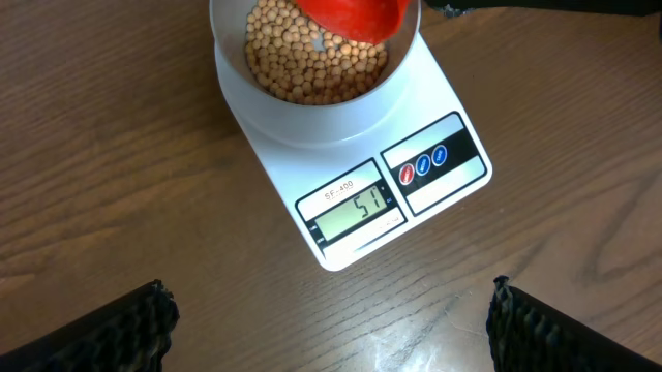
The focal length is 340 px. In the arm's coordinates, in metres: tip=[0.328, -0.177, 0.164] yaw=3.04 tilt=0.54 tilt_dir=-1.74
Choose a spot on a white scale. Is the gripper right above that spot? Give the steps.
White scale: pixel (364, 186)
Going straight down, the gripper lands at: (322, 250)
Gap right in the picture ≈ 0.030 m
Gap up in the picture ≈ 0.047 m
Picture right, in the arm's axes = (cos(yaw), sin(yaw)) = (cos(3.04), sin(3.04)) = (-0.995, 0.101)
Picture up, in the arm's axes = (-sin(yaw), cos(yaw)) = (-0.101, -0.995)
Move = gap right × picture right + gap up × picture up = 0.030 × (-0.995, 0.101) + 0.047 × (-0.101, -0.995) = (-0.035, -0.044) m
Goal = tip + move = (0.328, -0.177) + (-0.035, -0.044) = (0.293, -0.221) m
Distance to move = √((-0.035)² + (-0.044)²) = 0.056 m
Lined up (within 0.02 m)? 0.056 ≥ 0.02, so no
